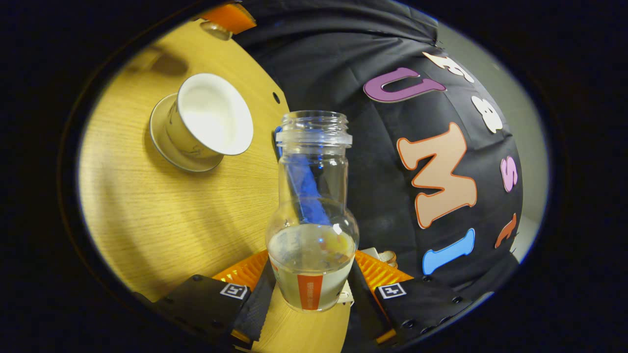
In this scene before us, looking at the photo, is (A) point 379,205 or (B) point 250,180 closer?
(B) point 250,180

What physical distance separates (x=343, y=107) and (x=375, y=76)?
0.22 m

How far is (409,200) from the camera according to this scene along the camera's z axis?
44.5 centimetres

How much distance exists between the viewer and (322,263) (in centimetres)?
8.1

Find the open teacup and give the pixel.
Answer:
(208,118)

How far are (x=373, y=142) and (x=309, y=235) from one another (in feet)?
1.58

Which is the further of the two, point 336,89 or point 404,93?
point 336,89

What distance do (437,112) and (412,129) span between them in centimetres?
17.5

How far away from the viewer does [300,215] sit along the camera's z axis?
8.6 centimetres

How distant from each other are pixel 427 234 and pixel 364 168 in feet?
1.18

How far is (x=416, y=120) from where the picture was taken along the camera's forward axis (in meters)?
0.44

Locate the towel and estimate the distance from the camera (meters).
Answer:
[304,189], 0.085 meters

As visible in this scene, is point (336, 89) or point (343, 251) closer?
point (343, 251)

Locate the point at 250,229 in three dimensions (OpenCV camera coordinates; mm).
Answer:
(-92, 80, 204)

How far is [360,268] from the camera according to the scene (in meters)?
0.10

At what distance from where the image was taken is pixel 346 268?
0.292 ft

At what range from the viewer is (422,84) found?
0.39 metres

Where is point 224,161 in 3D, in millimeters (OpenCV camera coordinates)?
(-130, -32, 199)

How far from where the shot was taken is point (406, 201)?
448mm
